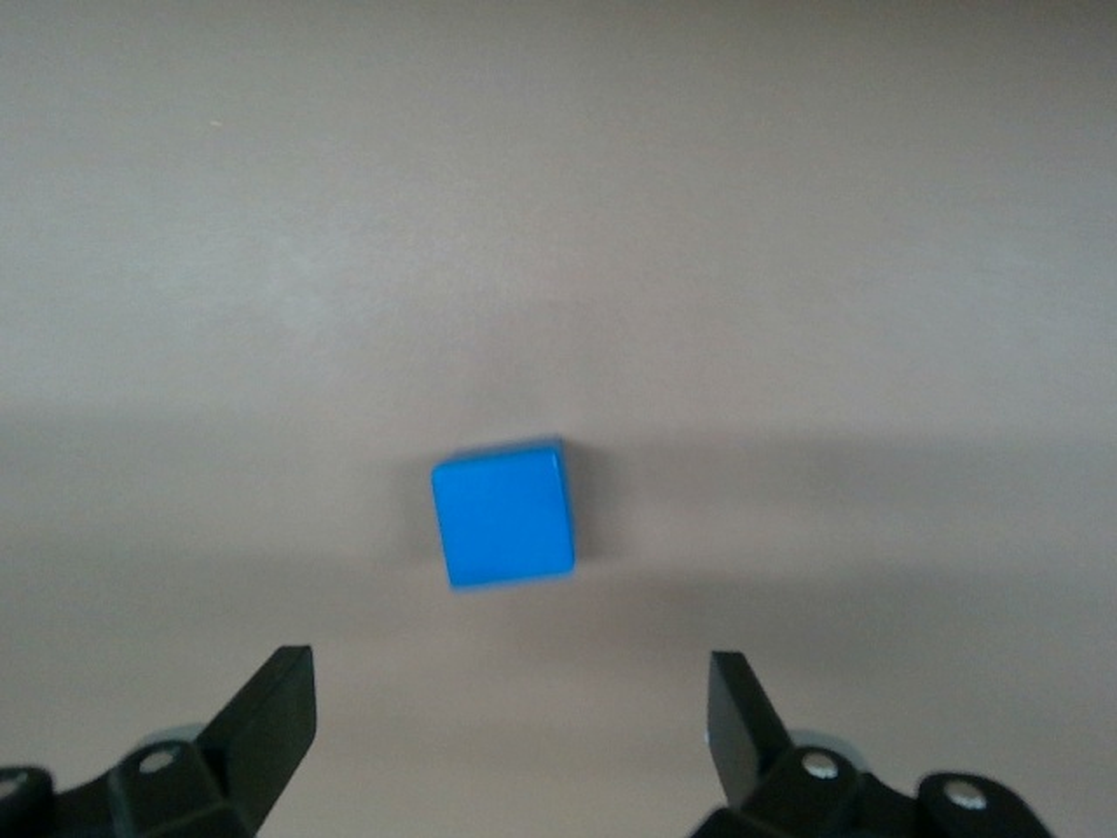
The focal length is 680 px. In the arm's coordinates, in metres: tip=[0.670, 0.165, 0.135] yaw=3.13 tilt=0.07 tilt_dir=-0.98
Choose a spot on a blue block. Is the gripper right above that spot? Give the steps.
Blue block: pixel (501, 501)
Spot straight below the gripper: (541, 563)
Gap right in the image ≈ -0.015 m
Gap up in the image ≈ 0.024 m
Image right, in the arm's axes = (cos(yaw), sin(yaw)) = (cos(3.13), sin(3.13)) = (-1.000, 0.012)
Image up, in the arm's axes = (-sin(yaw), cos(yaw)) = (-0.012, -1.000)
Move = gap right × image right + gap up × image up = -0.015 × (-1.000, 0.012) + 0.024 × (-0.012, -1.000) = (0.015, -0.024) m
New position = tip + move = (0.670, 0.165) + (0.015, -0.024) = (0.685, 0.141) m
Distance to move = √(0.015² + (-0.024)²) = 0.028 m
Lined up (within 0.02 m)? 0.028 ≥ 0.02, so no
